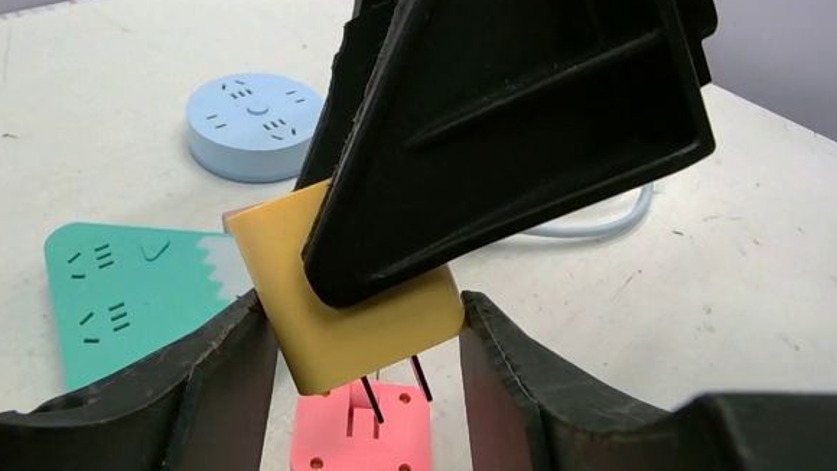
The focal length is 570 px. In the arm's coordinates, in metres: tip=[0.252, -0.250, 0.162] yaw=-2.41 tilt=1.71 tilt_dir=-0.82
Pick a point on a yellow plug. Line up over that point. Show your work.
Yellow plug: at (358, 322)
Spot straight below the gripper: (370, 304)
Offset right in the image ≈ -0.004 m
Offset up in the image ≈ -0.022 m
Image right, in the arm's axes = (cos(yaw), sin(yaw)) = (cos(-2.41), sin(-2.41)) = (-0.744, -0.668)
Image up, in the arm's axes = (-sin(yaw), cos(yaw)) = (0.668, -0.744)
Move = offset right × image right + offset up × image up = -0.004 × (-0.744, -0.668) + (-0.022) × (0.668, -0.744) = (-0.012, 0.019) m
New position = tip + move = (0.252, -0.250) + (-0.012, 0.019) = (0.240, -0.231) m
Distance to move = √((-0.012)² + 0.019²) = 0.022 m
Lined up before moving (within 0.02 m)? 0.022 ≥ 0.02, so no
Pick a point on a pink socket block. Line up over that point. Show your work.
Pink socket block: at (361, 442)
Spot straight below the gripper: (370, 304)
Offset right in the image ≈ 0.010 m
Offset up in the image ≈ 0.031 m, after correcting for the viewing angle (in raw pixels, the point is below the landing spot)
Image right, in the arm's axes = (cos(yaw), sin(yaw)) = (cos(-2.41), sin(-2.41)) = (-0.744, -0.668)
Image up, in the arm's axes = (-sin(yaw), cos(yaw)) = (0.668, -0.744)
Move = offset right × image right + offset up × image up = 0.010 × (-0.744, -0.668) + 0.031 × (0.668, -0.744) = (0.013, -0.030) m
New position = tip + move = (0.252, -0.250) + (0.013, -0.030) = (0.265, -0.280) m
Distance to move = √(0.013² + (-0.030)²) = 0.033 m
Lined up before moving (within 0.02 m)? 0.033 ≥ 0.02, so no
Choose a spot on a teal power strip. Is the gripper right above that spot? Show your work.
Teal power strip: at (120, 294)
Spot straight below the gripper: (370, 304)
Offset right in the image ≈ -0.113 m
Offset up in the image ≈ 0.087 m
Image right, in the arm's axes = (cos(yaw), sin(yaw)) = (cos(-2.41), sin(-2.41)) = (-0.744, -0.668)
Image up, in the arm's axes = (-sin(yaw), cos(yaw)) = (0.668, -0.744)
Move = offset right × image right + offset up × image up = -0.113 × (-0.744, -0.668) + 0.087 × (0.668, -0.744) = (0.142, 0.011) m
New position = tip + move = (0.252, -0.250) + (0.142, 0.011) = (0.394, -0.239) m
Distance to move = √(0.142² + 0.011²) = 0.142 m
Lined up (within 0.02 m)? 0.142 ≥ 0.02, so no
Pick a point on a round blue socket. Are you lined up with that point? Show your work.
Round blue socket: at (253, 124)
Spot straight below the gripper: (370, 304)
Offset right in the image ≈ -0.078 m
Offset up in the image ≈ 0.249 m
Image right, in the arm's axes = (cos(yaw), sin(yaw)) = (cos(-2.41), sin(-2.41)) = (-0.744, -0.668)
Image up, in the arm's axes = (-sin(yaw), cos(yaw)) = (0.668, -0.744)
Move = offset right × image right + offset up × image up = -0.078 × (-0.744, -0.668) + 0.249 × (0.668, -0.744) = (0.224, -0.133) m
New position = tip + move = (0.252, -0.250) + (0.224, -0.133) = (0.476, -0.383) m
Distance to move = √(0.224² + (-0.133)²) = 0.261 m
Lined up (within 0.02 m)? 0.261 ≥ 0.02, so no
